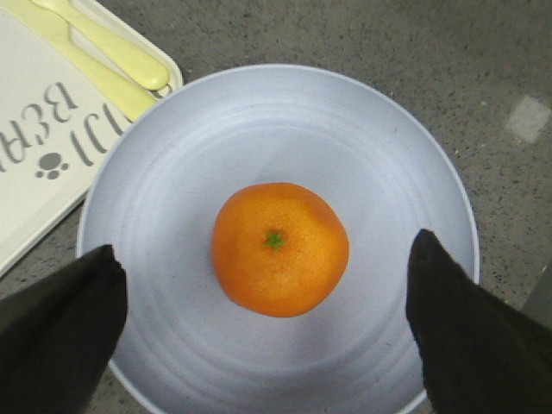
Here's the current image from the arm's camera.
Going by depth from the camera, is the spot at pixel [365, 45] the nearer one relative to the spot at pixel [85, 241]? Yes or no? No
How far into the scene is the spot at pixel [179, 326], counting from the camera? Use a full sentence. In this image, the depth of the spot at pixel [179, 326] is roughly 0.246 m.
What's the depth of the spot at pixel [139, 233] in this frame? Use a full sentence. The estimated depth of the spot at pixel [139, 233] from the camera is 0.262 m.
